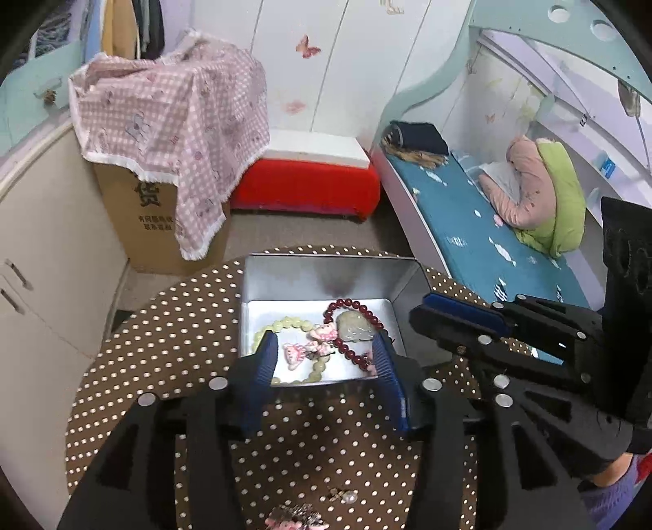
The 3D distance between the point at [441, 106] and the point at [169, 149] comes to 148.7 cm.
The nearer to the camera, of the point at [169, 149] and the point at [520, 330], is the point at [520, 330].
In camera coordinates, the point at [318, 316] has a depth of 23.2 cm.
